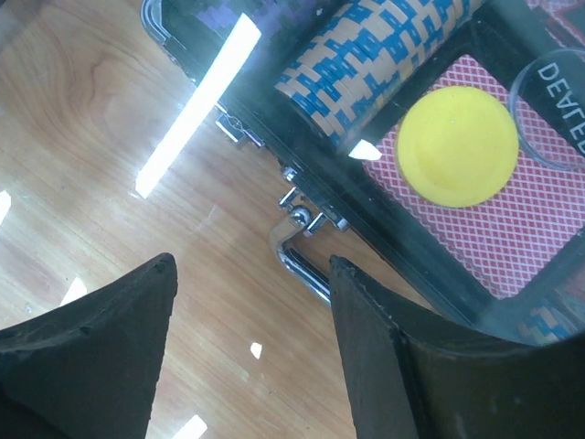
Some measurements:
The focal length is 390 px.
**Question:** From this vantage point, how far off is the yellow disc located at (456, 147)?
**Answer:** about 163 mm

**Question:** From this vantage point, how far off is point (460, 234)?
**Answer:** about 171 mm

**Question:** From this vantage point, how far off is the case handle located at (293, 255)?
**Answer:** about 184 mm

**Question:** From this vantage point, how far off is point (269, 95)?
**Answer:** about 148 mm

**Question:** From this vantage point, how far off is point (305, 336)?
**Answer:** about 194 mm

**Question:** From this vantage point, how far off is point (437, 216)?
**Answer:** about 170 mm

